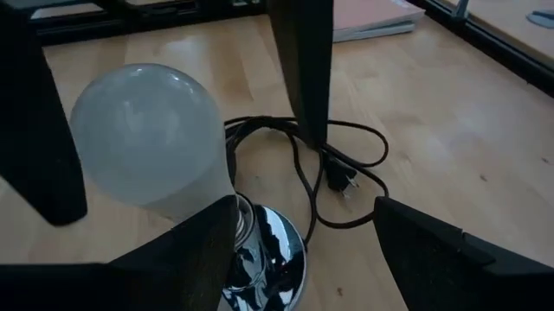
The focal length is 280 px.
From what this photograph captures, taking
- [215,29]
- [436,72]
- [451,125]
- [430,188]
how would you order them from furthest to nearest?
[215,29] > [436,72] > [451,125] > [430,188]

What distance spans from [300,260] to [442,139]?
201 millimetres

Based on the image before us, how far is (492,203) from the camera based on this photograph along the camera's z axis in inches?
9.57

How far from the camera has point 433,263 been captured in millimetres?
71

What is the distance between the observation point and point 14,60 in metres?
0.08

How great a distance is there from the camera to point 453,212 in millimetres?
237

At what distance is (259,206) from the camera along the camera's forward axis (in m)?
0.23

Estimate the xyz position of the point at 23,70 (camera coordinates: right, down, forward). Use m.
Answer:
(-0.071, -0.024, 0.078)

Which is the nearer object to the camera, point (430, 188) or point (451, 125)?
point (430, 188)

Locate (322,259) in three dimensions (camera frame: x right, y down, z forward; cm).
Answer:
(3.3, 7.8, 21.4)

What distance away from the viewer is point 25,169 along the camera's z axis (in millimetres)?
74

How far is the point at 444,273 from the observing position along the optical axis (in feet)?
0.22

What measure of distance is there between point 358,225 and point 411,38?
348mm

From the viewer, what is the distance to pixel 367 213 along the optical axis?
238 millimetres

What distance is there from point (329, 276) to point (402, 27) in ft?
1.34

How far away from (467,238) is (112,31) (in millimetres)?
569

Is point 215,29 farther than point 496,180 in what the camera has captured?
Yes
